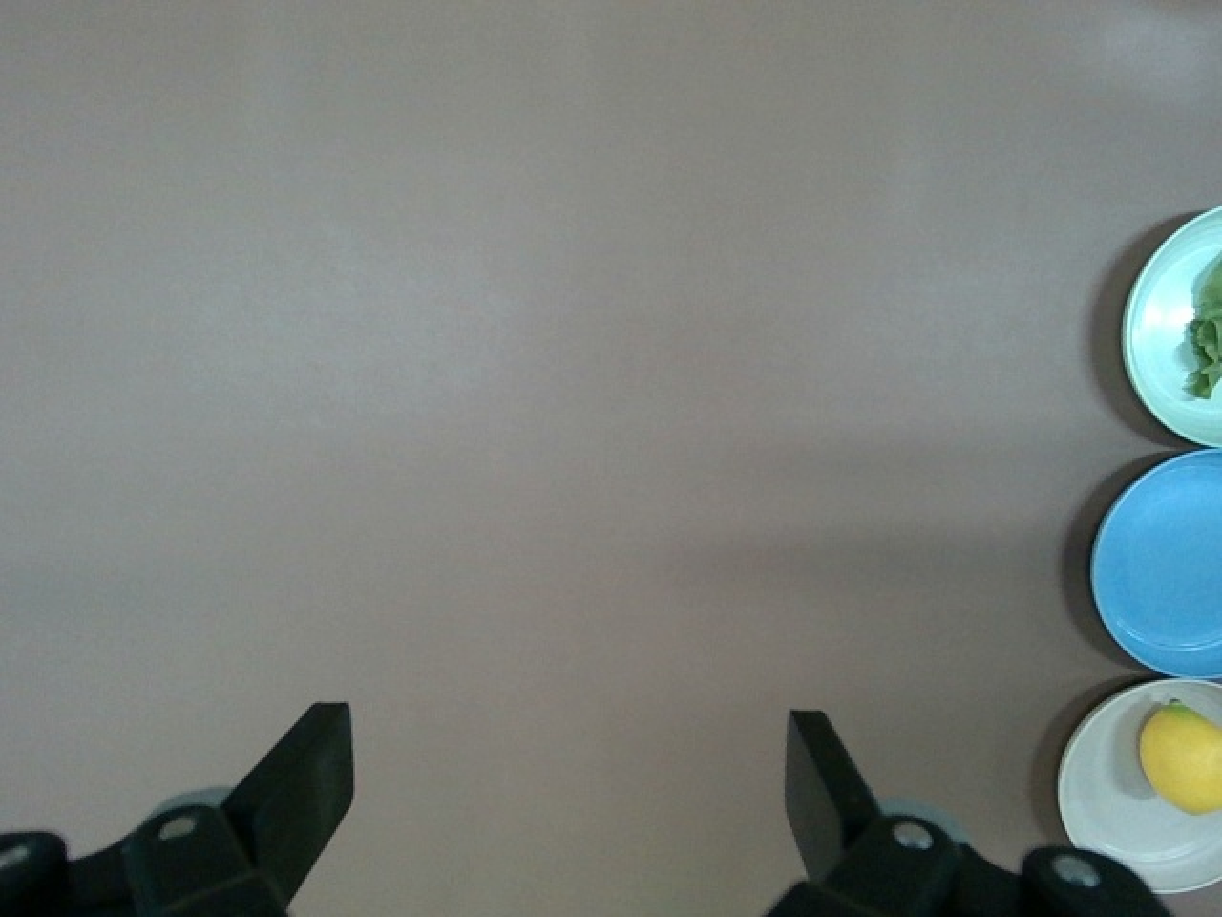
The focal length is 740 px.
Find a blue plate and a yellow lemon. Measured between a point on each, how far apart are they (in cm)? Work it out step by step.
Blue plate: pixel (1156, 564), depth ≈ 63.5 cm
Yellow lemon: pixel (1180, 744), depth ≈ 60.6 cm
Difference in the image plane ≈ 14.4 cm
Depth difference = 63.5 - 60.6 = 2.9 cm
Straight-line distance = √(difference in the image plane² + depth difference²) = √(14.4² + 2.9²) = 14.7 cm
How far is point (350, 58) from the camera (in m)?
0.585
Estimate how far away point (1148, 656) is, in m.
0.630
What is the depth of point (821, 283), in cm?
60.9
